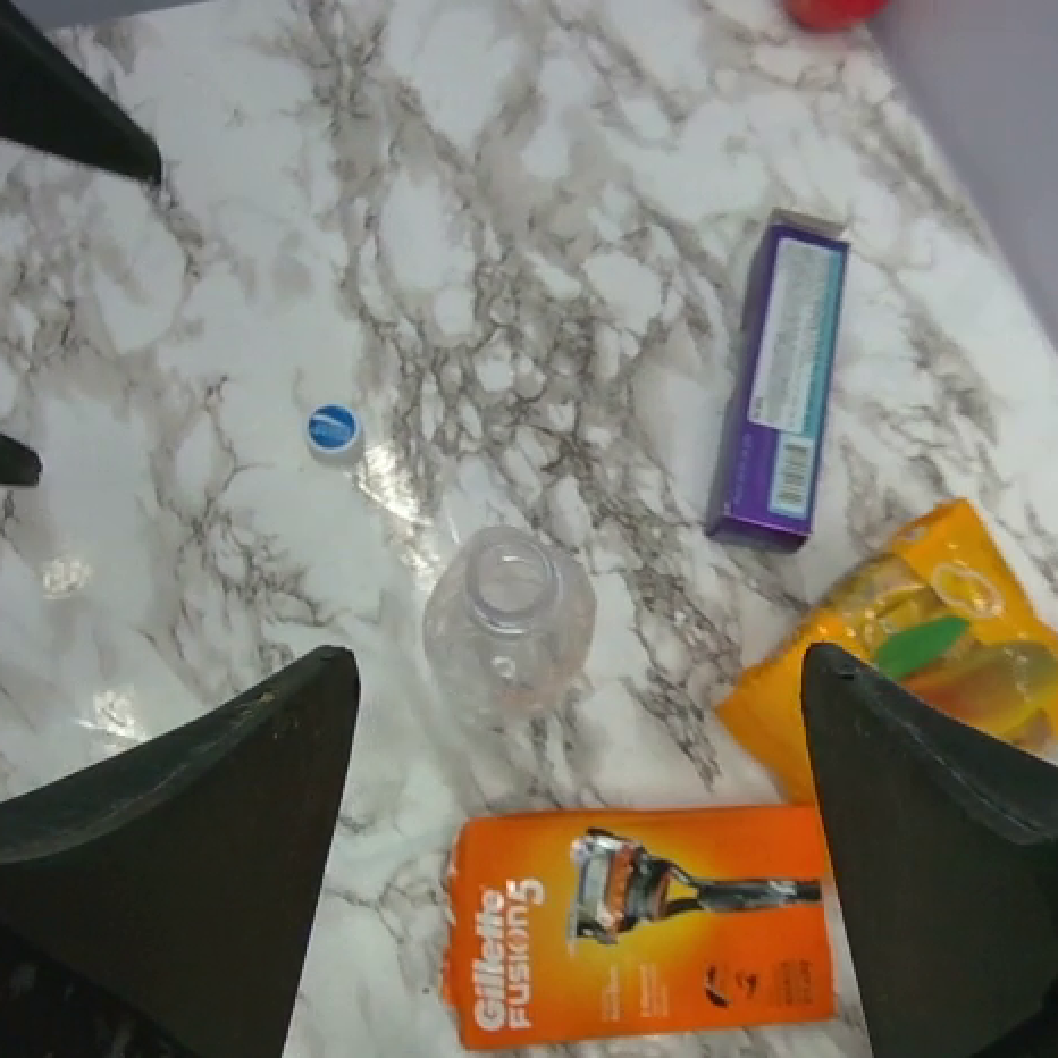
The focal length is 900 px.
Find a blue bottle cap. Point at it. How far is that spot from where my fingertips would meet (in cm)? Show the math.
Where the fingertips would meet: pixel (575, 667), depth: about 14.9 cm
Blue bottle cap: pixel (330, 432), depth: about 46.6 cm
Forward = object depth - fingertip depth = 46.6 - 14.9 = 31.7 cm
Right of the fingertips: about -14.1 cm
Down from the fingertips: about -8.1 cm
Straight-line distance = sqrt(forward^2 + right^2 + down^2) = sqrt(31.7^2 + (-14.1)^2 + (-8.1)^2) = 35.6 cm
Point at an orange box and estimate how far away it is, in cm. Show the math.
Location: (602, 920)
Opposite edges: (450, 936), (821, 907)
Span in pixels = sqrt((821 - 450)^2 + (936 - 907)^2) = 372 px
Physical span: about 17.9 cm
Distance from the camera = focal length * physical span / span in pixels = 900 * 17.9 / 372 = 43.3 cm
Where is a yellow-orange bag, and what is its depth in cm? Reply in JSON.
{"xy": [931, 611], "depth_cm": 43.7}
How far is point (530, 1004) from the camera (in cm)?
40.2
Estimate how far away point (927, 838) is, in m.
0.090
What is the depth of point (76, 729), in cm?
42.3
